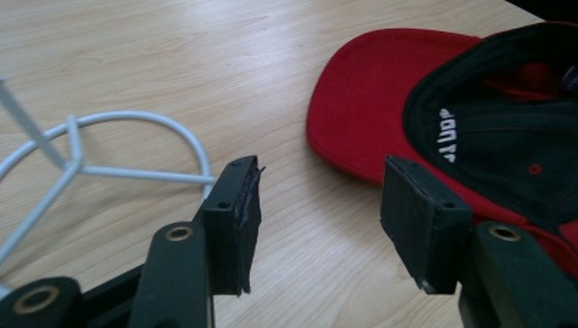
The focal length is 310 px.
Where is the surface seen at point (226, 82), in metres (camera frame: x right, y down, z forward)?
(-0.054, -0.071, 0.267)

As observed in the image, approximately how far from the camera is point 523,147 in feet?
0.725

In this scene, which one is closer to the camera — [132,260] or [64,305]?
[64,305]

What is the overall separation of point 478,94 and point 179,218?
0.836 ft

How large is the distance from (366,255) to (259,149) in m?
0.103

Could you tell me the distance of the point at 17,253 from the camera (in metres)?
0.169

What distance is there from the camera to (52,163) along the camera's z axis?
204 mm

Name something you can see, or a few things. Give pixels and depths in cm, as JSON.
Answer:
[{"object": "cap", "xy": [386, 99], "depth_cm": 25.4}]

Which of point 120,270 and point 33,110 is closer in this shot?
point 120,270

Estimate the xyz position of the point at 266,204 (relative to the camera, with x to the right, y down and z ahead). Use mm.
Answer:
(-15, 26, 199)

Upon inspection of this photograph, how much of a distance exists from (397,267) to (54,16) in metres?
0.383

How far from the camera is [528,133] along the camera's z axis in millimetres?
221

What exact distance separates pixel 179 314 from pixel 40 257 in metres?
0.171

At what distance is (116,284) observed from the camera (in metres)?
0.064

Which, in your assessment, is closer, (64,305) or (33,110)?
(64,305)

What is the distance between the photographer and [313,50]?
305 mm

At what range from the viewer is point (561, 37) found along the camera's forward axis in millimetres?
236

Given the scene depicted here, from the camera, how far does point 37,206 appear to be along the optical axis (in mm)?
175
